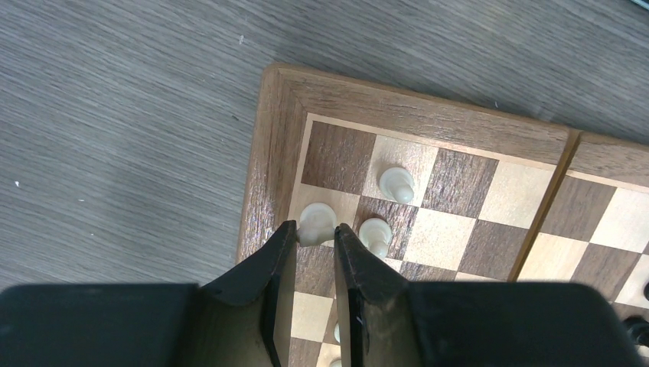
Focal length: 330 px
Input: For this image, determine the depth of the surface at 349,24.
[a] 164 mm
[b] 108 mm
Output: a
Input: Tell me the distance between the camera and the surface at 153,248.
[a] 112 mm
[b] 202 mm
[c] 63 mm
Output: b
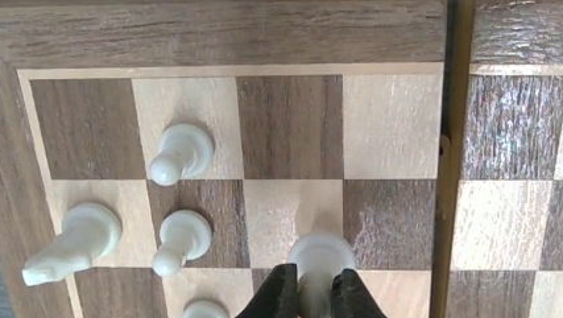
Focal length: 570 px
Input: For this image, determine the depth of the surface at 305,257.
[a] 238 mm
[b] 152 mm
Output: b
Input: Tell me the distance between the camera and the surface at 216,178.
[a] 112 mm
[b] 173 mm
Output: b
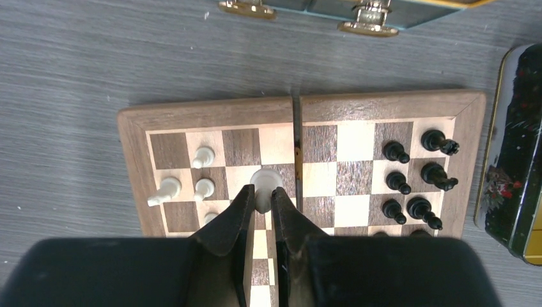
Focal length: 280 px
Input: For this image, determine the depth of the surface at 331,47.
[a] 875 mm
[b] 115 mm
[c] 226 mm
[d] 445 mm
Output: c
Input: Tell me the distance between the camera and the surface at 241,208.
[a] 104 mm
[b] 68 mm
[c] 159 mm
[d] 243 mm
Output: a
